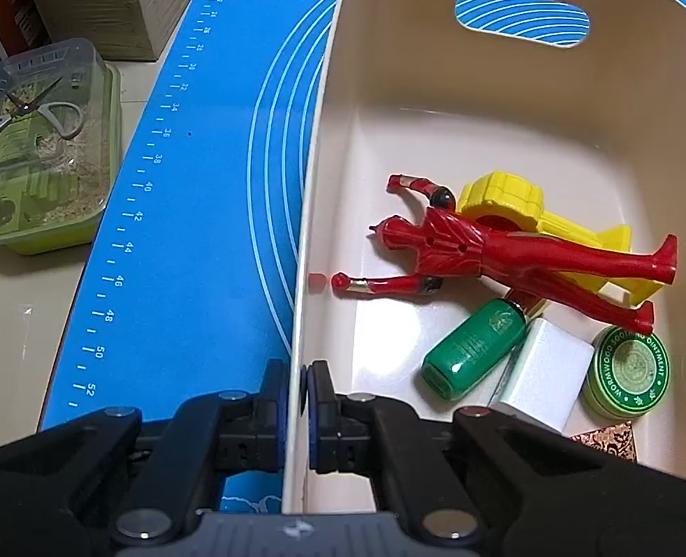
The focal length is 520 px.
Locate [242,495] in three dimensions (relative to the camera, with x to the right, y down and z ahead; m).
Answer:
(-0.042, 0.096, 0.211)

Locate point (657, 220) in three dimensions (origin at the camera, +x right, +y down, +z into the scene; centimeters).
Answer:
(18.8, -3.2, 26.9)

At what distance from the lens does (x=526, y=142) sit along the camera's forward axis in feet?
1.007

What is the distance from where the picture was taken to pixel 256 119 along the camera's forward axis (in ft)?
0.992

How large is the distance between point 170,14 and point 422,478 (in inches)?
41.30

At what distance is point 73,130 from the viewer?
65.1 cm

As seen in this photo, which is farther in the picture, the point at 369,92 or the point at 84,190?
the point at 84,190

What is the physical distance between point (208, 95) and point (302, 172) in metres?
0.086

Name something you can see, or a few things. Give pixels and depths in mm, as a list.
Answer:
- green bin (47, 156): 653 mm
- green bottle (473, 347): 225 mm
- blue mat (194, 128): 297 mm
- green ointment tin (627, 373): 229 mm
- yellow toy (515, 204): 236 mm
- white block (543, 375): 224 mm

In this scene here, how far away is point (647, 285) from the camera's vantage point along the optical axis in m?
0.222

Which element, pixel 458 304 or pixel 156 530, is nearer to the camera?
pixel 156 530

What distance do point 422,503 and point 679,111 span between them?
0.278 m

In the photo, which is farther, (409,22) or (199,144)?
(199,144)

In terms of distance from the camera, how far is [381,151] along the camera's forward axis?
11.57 inches

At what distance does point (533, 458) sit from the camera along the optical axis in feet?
0.260

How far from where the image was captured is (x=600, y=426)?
0.770 feet

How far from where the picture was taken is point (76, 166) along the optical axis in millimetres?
660

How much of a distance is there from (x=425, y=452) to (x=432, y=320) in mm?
175
